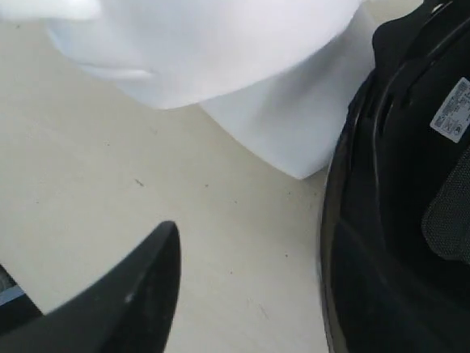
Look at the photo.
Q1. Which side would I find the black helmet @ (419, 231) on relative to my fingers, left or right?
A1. Right.

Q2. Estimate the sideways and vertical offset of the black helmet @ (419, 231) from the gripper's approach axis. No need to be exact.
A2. 11cm to the right; 8cm down.

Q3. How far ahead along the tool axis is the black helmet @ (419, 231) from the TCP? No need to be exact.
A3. 13cm.

